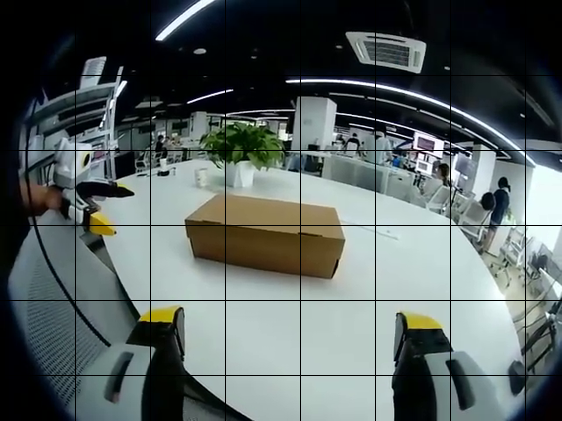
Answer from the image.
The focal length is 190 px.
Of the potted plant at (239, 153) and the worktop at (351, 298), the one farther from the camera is the potted plant.
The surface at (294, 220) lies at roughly 34.6 centimeters from the camera.
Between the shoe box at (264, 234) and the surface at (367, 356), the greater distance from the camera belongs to the shoe box at (264, 234).
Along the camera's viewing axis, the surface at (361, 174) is 115.8 centimeters out.
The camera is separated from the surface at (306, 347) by 20.7 centimeters.
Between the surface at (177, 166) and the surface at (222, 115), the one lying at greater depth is the surface at (222, 115).
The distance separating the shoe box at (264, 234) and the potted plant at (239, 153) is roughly 49.0 centimeters.
